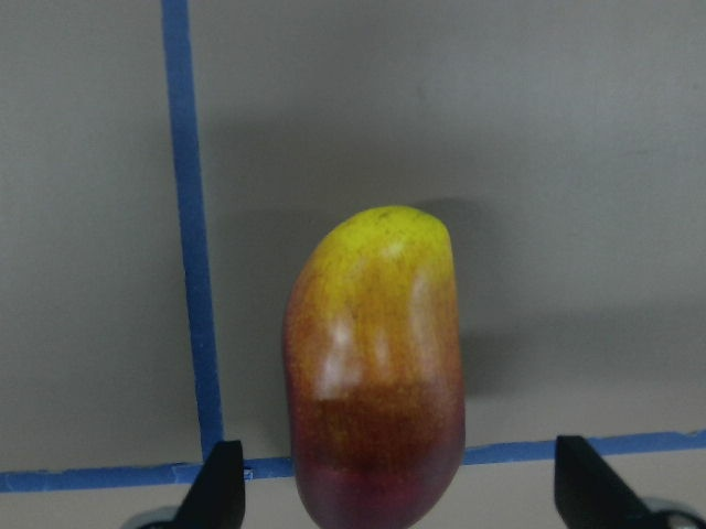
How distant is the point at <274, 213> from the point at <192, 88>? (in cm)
5.4 cm.
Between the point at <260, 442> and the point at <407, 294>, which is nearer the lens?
The point at <407, 294>.
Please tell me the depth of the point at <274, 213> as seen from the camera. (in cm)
19.8 cm.
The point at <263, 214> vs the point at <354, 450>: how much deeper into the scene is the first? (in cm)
3.8 cm.
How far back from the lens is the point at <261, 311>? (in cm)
20.6 cm.
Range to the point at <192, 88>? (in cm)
18.8 cm.
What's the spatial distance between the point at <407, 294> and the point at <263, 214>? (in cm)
7.2 cm.
